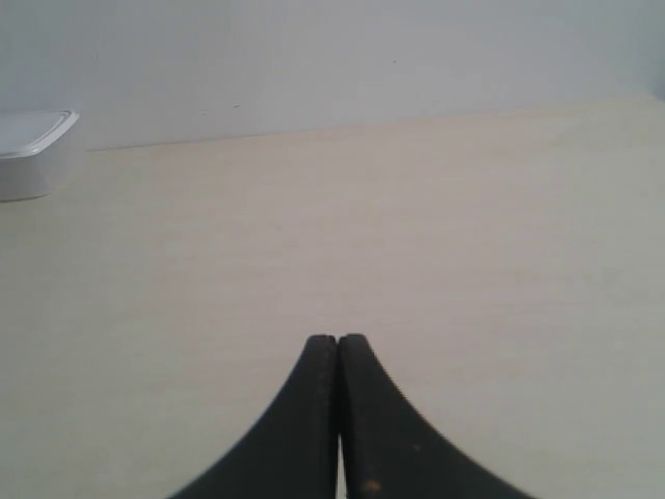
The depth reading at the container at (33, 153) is 22.5 inches.
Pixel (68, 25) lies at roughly 23.7 inches from the camera.
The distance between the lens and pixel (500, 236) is 17.9 inches.
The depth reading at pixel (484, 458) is 11.3 inches.
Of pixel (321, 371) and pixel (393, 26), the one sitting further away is pixel (393, 26).
